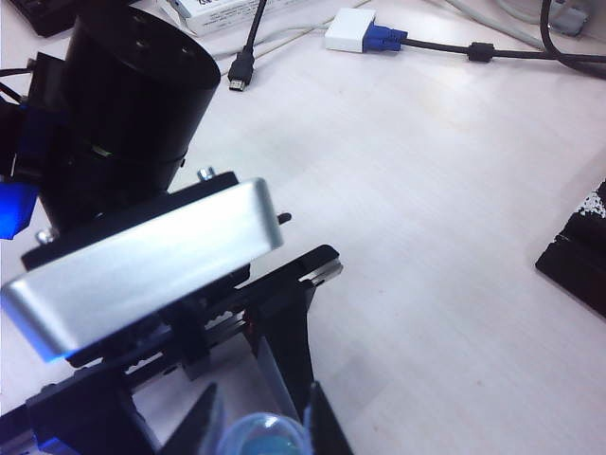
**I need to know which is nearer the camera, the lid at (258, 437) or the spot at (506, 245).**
The lid at (258, 437)

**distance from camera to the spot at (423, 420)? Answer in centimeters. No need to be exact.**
23 centimeters

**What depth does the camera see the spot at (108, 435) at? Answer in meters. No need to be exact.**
0.15 meters

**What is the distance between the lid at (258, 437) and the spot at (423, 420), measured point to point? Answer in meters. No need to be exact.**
0.15 meters

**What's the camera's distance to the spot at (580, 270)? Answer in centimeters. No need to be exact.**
25 centimeters

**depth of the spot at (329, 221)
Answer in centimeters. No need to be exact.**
31 centimeters

